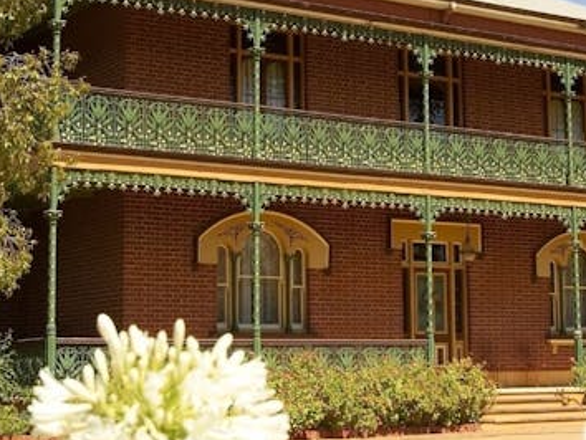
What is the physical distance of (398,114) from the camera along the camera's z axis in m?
22.5

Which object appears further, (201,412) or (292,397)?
(292,397)

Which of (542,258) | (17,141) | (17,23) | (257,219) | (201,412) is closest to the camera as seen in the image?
(201,412)

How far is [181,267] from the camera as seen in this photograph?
1975 centimetres

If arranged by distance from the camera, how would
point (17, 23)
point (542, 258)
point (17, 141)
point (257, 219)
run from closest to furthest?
point (17, 141) → point (17, 23) → point (257, 219) → point (542, 258)

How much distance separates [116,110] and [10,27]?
80.0 inches

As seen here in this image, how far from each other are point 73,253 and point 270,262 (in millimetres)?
3114

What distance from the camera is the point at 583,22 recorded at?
24893mm

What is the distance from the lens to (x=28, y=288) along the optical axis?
71.1 feet

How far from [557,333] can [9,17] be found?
516 inches

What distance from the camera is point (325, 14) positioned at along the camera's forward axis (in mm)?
19741

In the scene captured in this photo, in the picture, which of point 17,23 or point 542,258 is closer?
point 17,23

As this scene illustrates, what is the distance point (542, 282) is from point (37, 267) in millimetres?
8998

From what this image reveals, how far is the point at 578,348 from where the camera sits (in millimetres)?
21228

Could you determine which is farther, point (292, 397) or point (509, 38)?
point (509, 38)

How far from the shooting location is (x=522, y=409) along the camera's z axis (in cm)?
2043

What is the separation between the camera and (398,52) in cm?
2269

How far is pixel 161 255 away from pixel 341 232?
3397mm

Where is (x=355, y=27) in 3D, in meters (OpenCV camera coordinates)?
(0.97, -3.02, 20.22)

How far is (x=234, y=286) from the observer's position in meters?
20.3

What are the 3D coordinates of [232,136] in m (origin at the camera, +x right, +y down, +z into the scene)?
(-0.87, -1.21, 18.76)

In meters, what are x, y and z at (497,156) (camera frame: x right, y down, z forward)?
(3.38, -1.05, 21.27)

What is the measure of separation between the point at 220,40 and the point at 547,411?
7885mm
